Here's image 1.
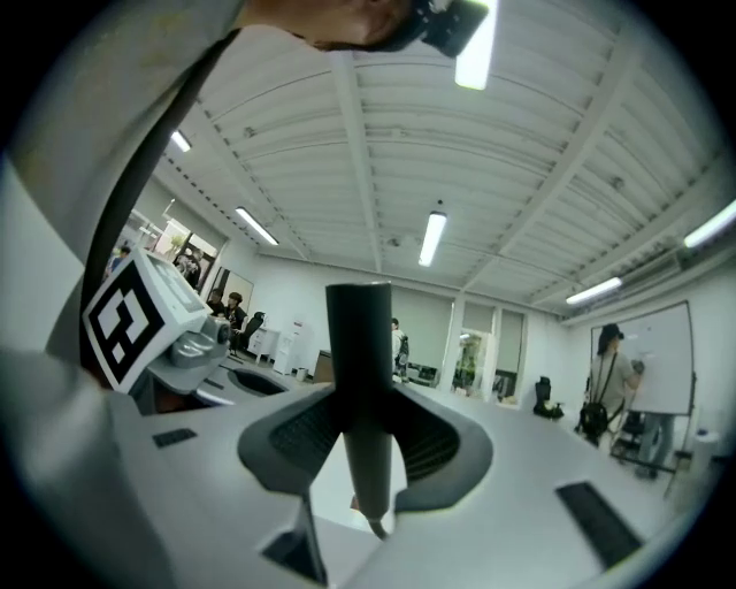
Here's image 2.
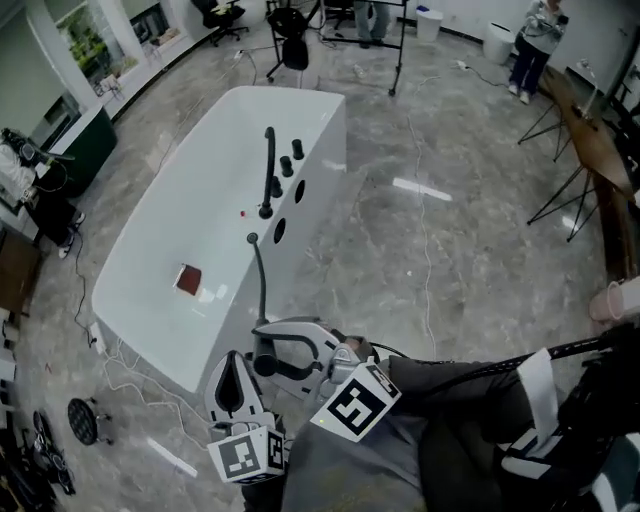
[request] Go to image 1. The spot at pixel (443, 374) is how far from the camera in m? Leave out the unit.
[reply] 3.19
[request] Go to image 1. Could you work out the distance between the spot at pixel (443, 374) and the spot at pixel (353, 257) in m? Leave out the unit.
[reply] 3.14
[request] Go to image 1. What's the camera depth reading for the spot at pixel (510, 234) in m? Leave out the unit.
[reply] 1.80
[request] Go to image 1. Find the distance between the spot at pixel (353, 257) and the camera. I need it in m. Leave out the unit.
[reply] 3.82
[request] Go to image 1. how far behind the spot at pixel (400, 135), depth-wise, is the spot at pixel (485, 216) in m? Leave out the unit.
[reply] 0.61
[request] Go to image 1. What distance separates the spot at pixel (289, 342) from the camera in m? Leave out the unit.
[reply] 3.23
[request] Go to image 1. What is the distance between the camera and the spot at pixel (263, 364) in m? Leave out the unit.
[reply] 3.20
